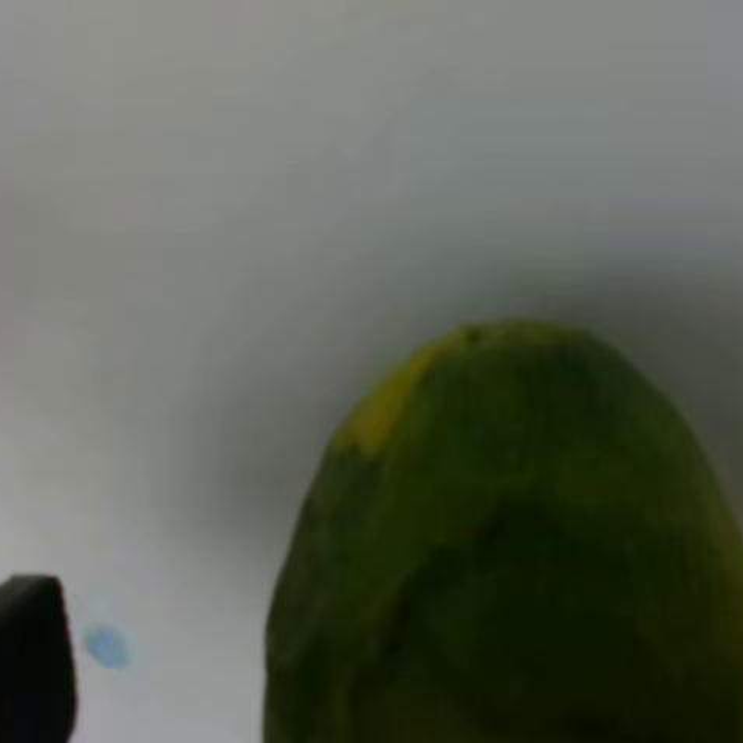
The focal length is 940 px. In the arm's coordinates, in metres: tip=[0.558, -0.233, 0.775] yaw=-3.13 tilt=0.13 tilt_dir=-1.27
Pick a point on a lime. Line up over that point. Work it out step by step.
Lime: at (519, 540)
Where the gripper would land: (433, 608)
Error right in the image: about 0.009 m
Error up in the image: about 0.016 m
Image right, in the arm's axes = (cos(yaw), sin(yaw)) = (cos(-3.13), sin(-3.13)) = (-1.000, -0.012)
Image up, in the arm's axes = (-sin(yaw), cos(yaw)) = (0.012, -1.000)
Move = error right * image right + error up * image up = 0.009 * (-1.000, -0.012) + 0.016 * (0.012, -1.000) = (-0.009, -0.016) m
Goal = tip + move = (0.558, -0.233) + (-0.009, -0.016) = (0.549, -0.249) m
Length of the move = sqrt((-0.009)^2 + (-0.016)^2) = 0.018 m
Lined up before the move (within 0.02 m)? 0.018 < 0.02, so yes
